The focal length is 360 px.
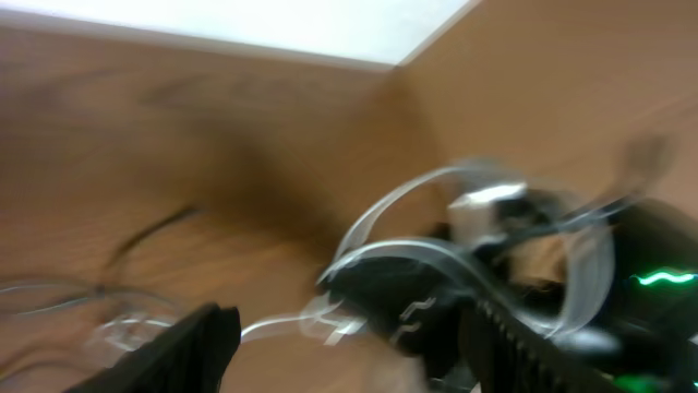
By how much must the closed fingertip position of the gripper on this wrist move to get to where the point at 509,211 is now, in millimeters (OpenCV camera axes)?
(81, -27, 83)

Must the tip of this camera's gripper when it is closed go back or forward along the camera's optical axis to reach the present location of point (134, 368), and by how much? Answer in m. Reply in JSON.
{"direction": "back", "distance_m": 0.032}

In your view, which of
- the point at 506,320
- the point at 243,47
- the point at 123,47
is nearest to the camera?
the point at 506,320

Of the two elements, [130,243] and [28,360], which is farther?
[130,243]

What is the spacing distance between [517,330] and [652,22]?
79.8 cm

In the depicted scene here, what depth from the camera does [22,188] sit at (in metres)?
0.315

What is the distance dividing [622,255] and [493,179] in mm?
79

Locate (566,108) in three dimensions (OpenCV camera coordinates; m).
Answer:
(0.445, -0.183, 0.728)

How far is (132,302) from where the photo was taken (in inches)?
13.27

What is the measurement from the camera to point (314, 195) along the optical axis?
0.560 meters

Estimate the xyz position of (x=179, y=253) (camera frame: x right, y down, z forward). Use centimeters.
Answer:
(-18.8, 6.2, 38.5)

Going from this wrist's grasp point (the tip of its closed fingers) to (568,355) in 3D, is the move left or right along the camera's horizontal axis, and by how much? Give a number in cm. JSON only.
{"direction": "right", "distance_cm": 4.4}

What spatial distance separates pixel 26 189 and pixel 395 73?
0.820 metres

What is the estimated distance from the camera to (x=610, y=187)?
28.15 inches

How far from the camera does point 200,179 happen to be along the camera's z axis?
437mm

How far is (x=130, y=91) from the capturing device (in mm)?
421

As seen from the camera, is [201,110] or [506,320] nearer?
[506,320]

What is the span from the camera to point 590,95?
2.285 feet

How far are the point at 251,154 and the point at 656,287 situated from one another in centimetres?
45.8

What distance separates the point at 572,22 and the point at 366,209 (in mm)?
545

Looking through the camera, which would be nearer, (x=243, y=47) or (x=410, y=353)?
(x=410, y=353)

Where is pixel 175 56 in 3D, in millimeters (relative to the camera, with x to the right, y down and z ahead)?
(-244, -195, 486)

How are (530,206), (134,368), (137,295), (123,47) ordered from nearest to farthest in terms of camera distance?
1. (134,368)
2. (530,206)
3. (137,295)
4. (123,47)

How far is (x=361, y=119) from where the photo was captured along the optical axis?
744 mm

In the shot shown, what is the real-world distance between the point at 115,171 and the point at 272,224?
7.55 inches

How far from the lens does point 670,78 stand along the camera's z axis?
0.617 meters

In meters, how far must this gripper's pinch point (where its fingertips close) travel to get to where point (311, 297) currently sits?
0.401
